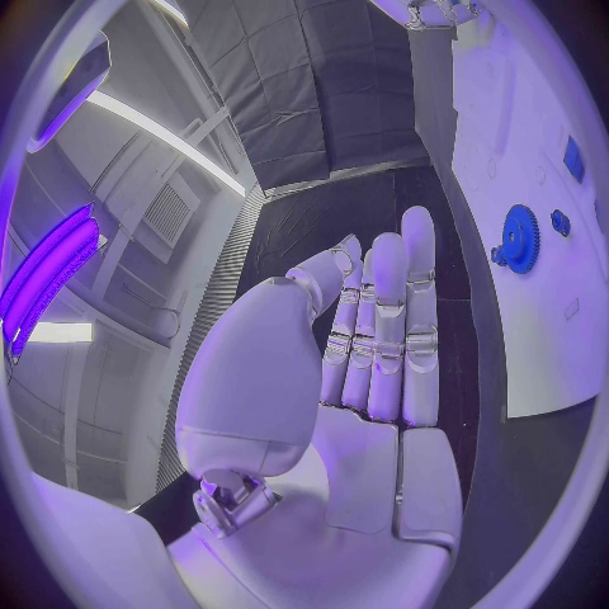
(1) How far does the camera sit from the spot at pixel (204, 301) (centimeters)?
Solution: about 138.2 cm
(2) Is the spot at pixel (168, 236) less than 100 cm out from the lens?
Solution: no
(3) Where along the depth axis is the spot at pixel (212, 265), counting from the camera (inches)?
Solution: about 65.5 in
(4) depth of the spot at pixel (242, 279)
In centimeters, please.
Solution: about 121.2 cm
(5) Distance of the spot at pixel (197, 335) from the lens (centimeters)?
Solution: about 126.0 cm
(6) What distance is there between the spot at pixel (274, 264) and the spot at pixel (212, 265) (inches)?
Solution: about 37.7 in
